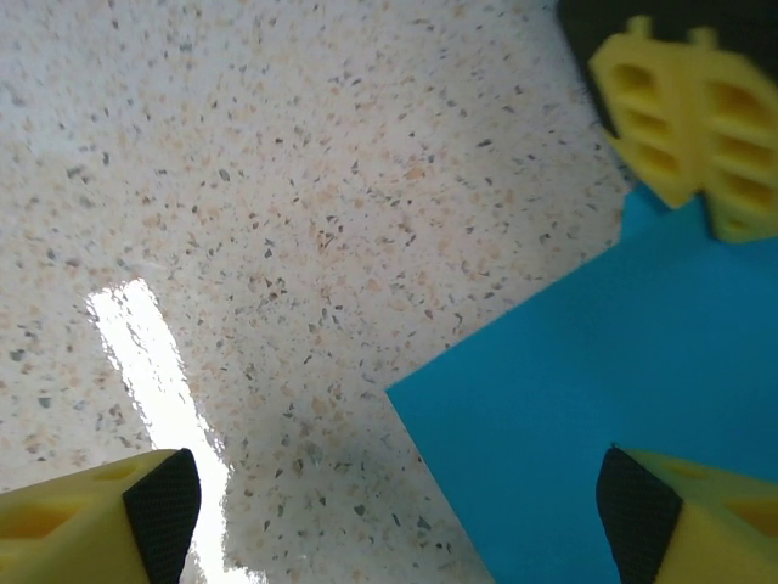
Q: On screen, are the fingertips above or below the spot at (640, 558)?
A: above
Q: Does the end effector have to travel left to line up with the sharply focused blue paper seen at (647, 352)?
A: nope
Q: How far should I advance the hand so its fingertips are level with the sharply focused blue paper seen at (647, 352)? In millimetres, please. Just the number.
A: 37
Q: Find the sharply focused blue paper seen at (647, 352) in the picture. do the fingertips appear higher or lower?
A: lower
